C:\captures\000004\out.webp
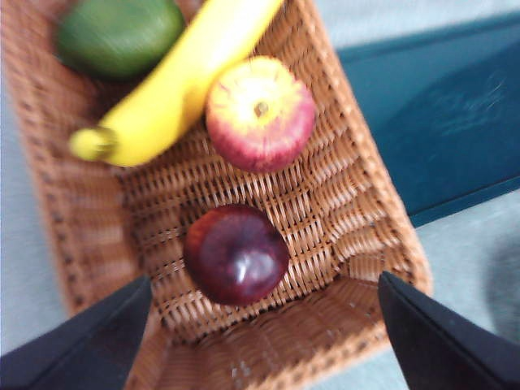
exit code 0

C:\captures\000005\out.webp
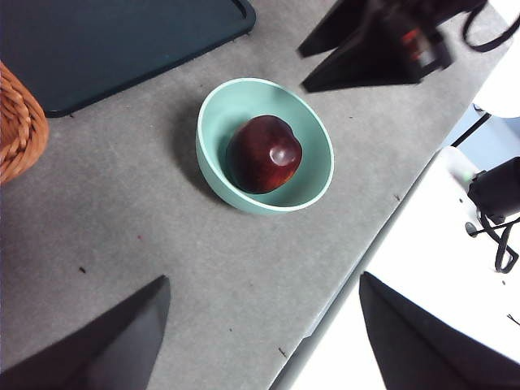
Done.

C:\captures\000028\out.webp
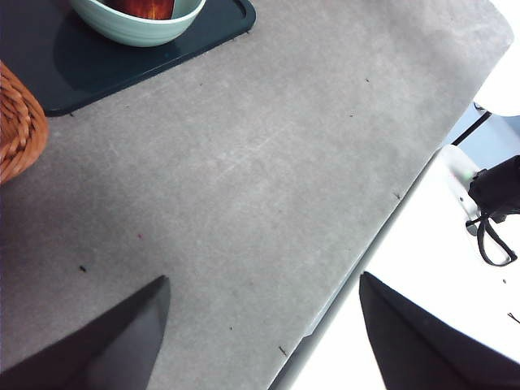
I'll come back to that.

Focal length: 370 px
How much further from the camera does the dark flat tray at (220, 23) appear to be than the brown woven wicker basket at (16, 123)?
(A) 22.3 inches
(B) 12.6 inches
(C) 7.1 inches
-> (C) 7.1 inches
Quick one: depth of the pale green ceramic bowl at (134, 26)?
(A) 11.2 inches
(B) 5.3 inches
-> (A) 11.2 inches
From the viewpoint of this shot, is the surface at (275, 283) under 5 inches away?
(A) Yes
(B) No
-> (B) No
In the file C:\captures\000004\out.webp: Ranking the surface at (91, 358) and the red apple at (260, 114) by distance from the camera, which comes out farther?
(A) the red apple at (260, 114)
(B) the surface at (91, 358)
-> (A) the red apple at (260, 114)
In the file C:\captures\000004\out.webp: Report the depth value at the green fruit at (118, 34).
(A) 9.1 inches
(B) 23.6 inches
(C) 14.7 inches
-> (A) 9.1 inches
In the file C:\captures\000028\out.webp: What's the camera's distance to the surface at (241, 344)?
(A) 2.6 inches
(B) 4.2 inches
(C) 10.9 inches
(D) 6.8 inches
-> (C) 10.9 inches
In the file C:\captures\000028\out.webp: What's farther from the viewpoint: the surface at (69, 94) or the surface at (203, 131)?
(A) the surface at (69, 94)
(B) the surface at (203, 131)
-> (B) the surface at (203, 131)
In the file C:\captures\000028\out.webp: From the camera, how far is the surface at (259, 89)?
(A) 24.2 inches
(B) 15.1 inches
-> (B) 15.1 inches
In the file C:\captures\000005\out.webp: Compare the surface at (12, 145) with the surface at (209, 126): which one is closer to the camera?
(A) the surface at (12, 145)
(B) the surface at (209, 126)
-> (A) the surface at (12, 145)
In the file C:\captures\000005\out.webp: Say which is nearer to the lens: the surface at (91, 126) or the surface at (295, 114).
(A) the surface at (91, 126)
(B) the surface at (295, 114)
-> (A) the surface at (91, 126)
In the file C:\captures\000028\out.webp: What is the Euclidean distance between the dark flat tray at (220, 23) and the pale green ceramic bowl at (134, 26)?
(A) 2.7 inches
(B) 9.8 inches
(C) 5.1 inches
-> (C) 5.1 inches
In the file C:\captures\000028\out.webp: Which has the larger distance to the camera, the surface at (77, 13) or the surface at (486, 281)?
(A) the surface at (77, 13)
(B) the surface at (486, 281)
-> (B) the surface at (486, 281)
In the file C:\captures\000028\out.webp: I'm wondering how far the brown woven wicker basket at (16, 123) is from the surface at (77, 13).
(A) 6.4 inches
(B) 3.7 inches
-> (A) 6.4 inches
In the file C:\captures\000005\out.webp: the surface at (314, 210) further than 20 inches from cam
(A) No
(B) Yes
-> (A) No
